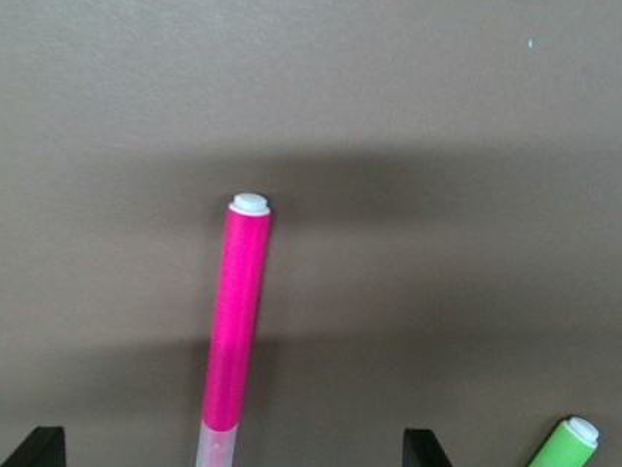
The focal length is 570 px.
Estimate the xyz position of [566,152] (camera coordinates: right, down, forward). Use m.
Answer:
(0.094, -0.030, 0.218)

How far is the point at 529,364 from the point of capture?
239 mm

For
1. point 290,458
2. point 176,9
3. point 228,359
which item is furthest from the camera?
point 290,458

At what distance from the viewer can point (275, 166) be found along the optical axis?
0.701ft

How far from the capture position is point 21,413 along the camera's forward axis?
235 mm

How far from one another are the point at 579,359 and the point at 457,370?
0.050 meters

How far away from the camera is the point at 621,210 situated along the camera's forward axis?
0.737ft

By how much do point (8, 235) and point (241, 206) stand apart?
3.66 inches

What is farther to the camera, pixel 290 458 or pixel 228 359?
pixel 290 458

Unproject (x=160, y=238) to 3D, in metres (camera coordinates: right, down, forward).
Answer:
(-0.059, 0.002, 0.218)

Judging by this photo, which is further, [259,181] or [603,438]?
[603,438]

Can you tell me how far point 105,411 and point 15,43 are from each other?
150 millimetres

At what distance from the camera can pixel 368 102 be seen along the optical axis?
0.687 feet

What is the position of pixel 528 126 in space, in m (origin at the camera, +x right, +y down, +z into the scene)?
(0.079, -0.039, 0.215)

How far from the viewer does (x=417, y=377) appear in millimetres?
239

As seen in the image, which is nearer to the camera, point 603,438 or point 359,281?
point 359,281

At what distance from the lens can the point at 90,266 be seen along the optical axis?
0.220 m

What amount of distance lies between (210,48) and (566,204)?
14.5 cm

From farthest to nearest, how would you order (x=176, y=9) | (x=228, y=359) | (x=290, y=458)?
(x=290, y=458) → (x=228, y=359) → (x=176, y=9)

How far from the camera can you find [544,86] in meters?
0.211

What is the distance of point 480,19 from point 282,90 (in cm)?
7.4

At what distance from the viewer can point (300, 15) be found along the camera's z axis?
20.0 cm

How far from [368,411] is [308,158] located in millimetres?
109
